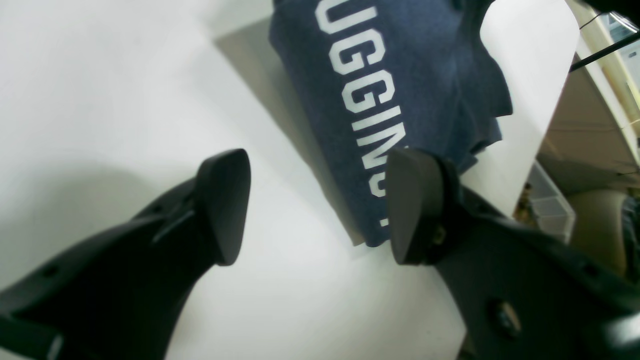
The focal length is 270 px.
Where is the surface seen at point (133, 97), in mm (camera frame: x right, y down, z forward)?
(-117, -52, 164)

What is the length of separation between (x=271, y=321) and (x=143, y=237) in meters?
0.133

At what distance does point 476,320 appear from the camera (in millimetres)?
72

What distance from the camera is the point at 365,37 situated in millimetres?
165

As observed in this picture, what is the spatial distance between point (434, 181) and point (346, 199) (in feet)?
0.400

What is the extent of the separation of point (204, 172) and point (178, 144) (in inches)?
4.27

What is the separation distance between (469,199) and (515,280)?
0.023m

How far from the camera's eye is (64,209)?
143mm

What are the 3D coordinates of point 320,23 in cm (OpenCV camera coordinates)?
(-0.3, -9.6, 16.3)

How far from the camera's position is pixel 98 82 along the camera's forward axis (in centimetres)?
15.9

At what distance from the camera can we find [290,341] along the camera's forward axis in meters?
0.174

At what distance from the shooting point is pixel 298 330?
17.7 centimetres

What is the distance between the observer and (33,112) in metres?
0.145

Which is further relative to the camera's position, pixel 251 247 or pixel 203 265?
pixel 251 247

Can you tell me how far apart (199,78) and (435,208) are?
0.571ft

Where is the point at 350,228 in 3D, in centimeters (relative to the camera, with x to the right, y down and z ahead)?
(1.8, 3.4, 20.3)

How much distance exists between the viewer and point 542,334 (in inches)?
2.14

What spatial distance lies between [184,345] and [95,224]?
0.084 meters

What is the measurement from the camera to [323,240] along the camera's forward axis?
0.634 feet

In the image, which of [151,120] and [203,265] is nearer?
[203,265]

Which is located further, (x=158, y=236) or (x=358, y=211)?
(x=358, y=211)
